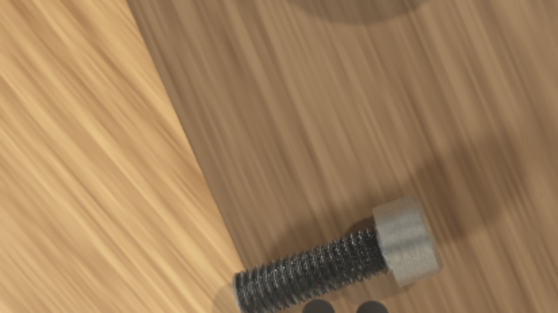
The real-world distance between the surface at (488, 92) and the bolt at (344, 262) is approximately 3.4 in.
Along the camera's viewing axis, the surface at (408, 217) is 8.1 in out.
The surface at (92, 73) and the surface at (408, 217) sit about 5.6 in from each other.
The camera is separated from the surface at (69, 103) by 9.9 in.
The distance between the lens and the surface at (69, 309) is 10.2 in.
